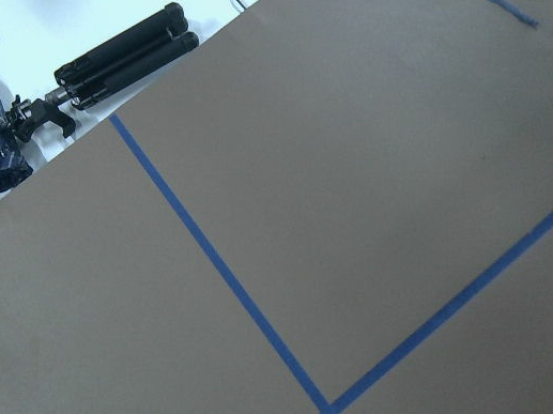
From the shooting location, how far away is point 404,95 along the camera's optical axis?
0.519 m

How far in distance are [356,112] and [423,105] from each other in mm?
67

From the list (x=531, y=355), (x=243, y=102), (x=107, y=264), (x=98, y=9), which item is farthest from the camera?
(x=98, y=9)

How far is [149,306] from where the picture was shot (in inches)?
19.21

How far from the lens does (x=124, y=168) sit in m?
0.552

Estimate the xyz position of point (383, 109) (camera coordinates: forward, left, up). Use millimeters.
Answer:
(517, -111, 101)

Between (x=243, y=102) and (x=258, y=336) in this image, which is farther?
(x=243, y=102)

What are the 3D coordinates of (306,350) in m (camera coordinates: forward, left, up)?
(0.445, -0.026, -0.127)

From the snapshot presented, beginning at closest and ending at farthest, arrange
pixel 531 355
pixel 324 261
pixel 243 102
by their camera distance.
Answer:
1. pixel 531 355
2. pixel 324 261
3. pixel 243 102

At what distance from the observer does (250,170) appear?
20.52 inches

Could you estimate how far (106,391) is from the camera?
1.528 feet

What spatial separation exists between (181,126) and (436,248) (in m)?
0.301

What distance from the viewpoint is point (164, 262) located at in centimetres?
50.2

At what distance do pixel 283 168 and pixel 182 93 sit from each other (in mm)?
160

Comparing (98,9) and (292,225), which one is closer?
(292,225)

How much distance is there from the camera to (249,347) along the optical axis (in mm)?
456

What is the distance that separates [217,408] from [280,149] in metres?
0.259

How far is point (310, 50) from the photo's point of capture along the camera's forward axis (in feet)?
1.840

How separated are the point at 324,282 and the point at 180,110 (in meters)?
0.259

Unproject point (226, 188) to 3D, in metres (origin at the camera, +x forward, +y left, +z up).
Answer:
(0.519, 0.053, 0.019)

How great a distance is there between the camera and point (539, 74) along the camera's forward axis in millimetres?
498

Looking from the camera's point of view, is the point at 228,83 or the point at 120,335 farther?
the point at 228,83

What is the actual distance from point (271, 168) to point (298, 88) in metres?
0.100
